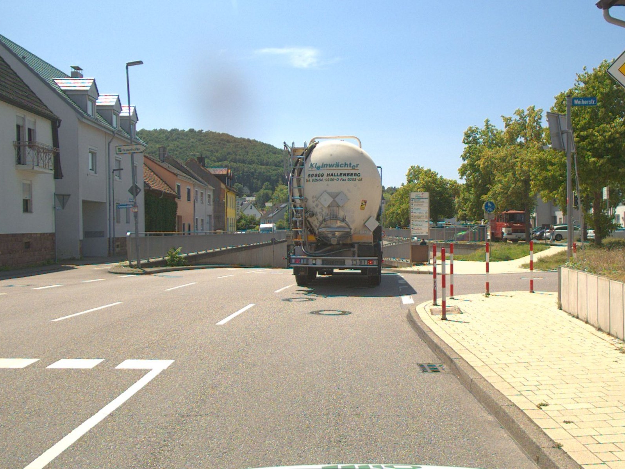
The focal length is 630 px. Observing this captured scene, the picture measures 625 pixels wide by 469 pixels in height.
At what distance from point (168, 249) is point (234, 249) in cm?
1898

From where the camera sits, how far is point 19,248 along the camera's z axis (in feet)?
93.4

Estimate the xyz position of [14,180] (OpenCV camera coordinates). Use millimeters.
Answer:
(-12985, -2256, 28086)

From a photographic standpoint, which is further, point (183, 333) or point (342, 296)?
point (342, 296)

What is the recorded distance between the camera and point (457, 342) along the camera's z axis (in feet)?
26.3

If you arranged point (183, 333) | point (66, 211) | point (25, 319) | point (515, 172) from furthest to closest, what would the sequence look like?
1. point (515, 172)
2. point (66, 211)
3. point (25, 319)
4. point (183, 333)

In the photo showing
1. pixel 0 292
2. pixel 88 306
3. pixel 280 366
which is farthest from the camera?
pixel 0 292

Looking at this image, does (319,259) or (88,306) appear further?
(319,259)

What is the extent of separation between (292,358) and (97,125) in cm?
3378

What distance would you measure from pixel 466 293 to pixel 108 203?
31.0 m

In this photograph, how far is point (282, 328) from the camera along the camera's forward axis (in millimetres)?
10099

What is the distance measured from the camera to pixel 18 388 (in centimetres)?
622

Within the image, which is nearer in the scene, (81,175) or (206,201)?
(81,175)

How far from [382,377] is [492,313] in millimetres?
4154

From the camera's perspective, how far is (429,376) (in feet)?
22.1

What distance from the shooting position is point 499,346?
7.57 m

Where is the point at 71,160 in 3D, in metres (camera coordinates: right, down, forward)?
(-13.44, -3.92, 35.78)

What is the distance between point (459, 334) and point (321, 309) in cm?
437

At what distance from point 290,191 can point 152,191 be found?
3761cm

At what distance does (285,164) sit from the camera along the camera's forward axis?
16.2m

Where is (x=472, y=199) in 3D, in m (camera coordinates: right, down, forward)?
(13.08, -2.72, 50.94)

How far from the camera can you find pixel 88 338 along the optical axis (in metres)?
9.19

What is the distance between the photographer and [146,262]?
29.4 meters
